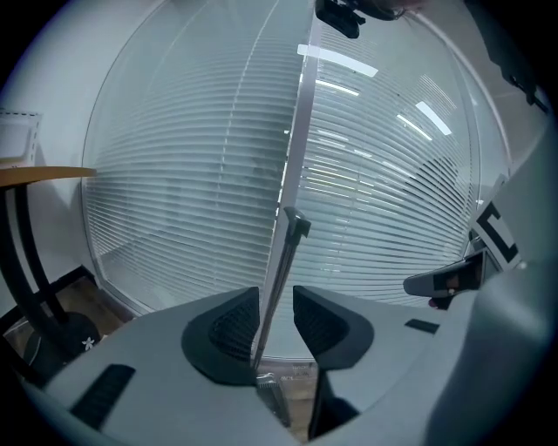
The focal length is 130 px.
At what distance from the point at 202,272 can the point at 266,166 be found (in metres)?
0.355

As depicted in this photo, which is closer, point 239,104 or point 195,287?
point 239,104

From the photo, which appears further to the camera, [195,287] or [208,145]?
[195,287]

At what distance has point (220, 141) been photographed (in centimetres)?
28.8

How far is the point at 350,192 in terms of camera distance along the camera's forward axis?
1.022ft

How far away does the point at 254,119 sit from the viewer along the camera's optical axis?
0.905ft

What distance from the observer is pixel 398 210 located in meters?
0.323

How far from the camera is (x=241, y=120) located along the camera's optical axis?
10.87 inches

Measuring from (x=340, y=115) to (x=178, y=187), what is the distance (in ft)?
1.582

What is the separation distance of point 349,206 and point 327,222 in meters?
0.073

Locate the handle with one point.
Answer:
[283,261]

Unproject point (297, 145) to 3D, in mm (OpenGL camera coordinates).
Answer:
(44, 184, -287)

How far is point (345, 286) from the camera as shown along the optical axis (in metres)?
0.364

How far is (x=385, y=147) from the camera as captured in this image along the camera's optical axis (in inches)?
11.17

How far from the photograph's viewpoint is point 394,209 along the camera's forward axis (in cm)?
32.1

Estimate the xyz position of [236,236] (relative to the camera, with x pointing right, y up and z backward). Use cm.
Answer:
(-11.1, -3.6, -33.4)

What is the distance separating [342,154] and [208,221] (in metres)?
0.389
